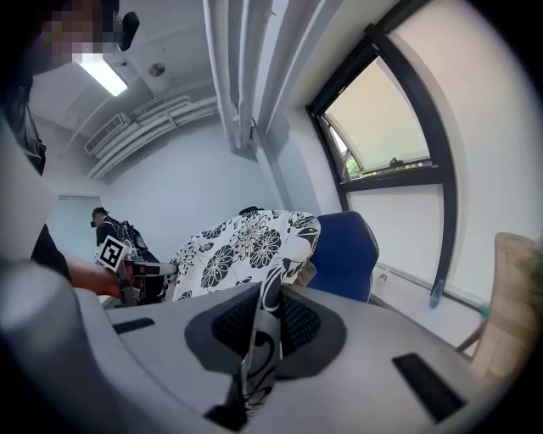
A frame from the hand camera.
Along the camera's viewing axis, the chair at (x=347, y=245) is 59 cm out.
The surface at (x=211, y=170) lies at roughly 169 cm from the camera.
Measured from the camera, the surface at (x=358, y=289) is 52 cm away.
The estimated depth of the surface at (x=229, y=142) from the camera is 150 cm.
Of the surface at (x=339, y=219) and the surface at (x=181, y=165), the one in front from the camera's view is the surface at (x=339, y=219).
In camera coordinates, the surface at (x=156, y=245) has a depth of 158 cm.
Relative to the camera, the surface at (x=301, y=210) sits at a depth of 151 cm.
